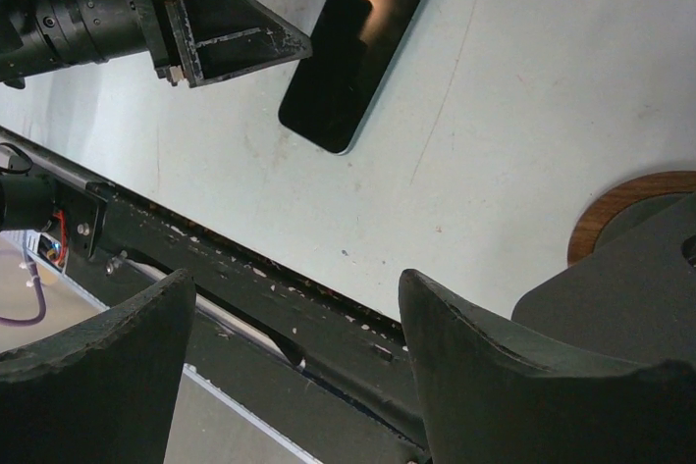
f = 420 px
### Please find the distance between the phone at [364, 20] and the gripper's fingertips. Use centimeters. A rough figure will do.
22 cm

